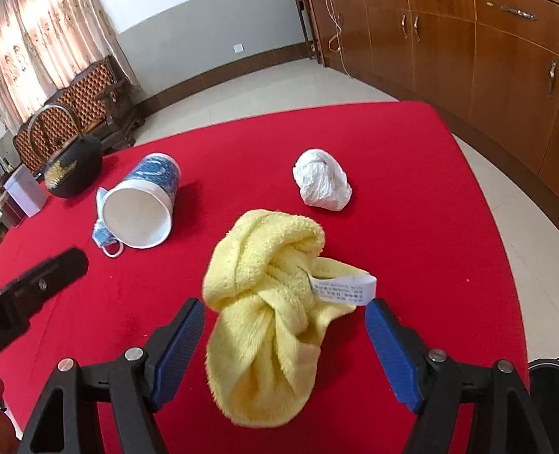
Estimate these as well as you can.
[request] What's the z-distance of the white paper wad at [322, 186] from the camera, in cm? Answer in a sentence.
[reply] In camera coordinates, the white paper wad at [322, 186] has a depth of 17.8 cm.
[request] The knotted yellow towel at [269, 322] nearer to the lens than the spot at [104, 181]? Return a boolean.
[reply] true
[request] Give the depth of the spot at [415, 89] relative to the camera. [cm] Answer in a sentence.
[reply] Looking through the camera, the spot at [415, 89] is about 104.7 cm away.
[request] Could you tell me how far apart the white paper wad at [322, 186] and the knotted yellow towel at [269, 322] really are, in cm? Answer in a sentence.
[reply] Measured in 3D, the distance from the white paper wad at [322, 186] to the knotted yellow towel at [269, 322] is 10.5 cm.
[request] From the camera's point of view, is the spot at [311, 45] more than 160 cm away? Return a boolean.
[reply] true
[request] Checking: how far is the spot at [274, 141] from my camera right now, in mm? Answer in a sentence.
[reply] The range from the camera to the spot at [274, 141] is 289 mm.
